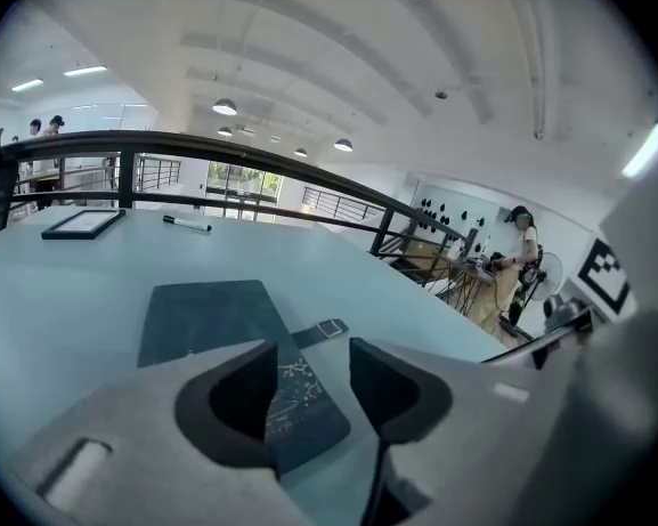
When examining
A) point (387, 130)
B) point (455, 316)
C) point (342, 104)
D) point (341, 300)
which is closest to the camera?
point (341, 300)

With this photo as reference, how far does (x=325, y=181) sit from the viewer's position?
0.77m

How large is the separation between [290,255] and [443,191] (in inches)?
240.46

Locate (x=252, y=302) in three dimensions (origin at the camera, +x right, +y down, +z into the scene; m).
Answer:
(-0.090, 0.048, 0.190)

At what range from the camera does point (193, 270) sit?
0.718ft

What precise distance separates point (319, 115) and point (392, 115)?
6.855ft

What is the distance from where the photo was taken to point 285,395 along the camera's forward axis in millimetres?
111

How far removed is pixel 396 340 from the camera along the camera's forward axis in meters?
0.23

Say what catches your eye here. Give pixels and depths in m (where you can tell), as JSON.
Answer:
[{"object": "white ribbed ceiling", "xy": [351, 50]}, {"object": "curved black railing", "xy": [238, 151], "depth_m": 0.506}]

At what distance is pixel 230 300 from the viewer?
0.18 meters

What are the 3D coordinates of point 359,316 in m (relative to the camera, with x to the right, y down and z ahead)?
(0.048, 0.083, 0.260)

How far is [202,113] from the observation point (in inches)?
131.79

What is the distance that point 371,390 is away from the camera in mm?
74

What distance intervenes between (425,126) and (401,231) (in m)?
2.83

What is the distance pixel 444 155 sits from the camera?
3263mm

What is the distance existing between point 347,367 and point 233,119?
673.2 cm

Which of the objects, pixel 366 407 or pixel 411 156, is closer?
pixel 366 407

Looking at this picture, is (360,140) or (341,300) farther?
(360,140)
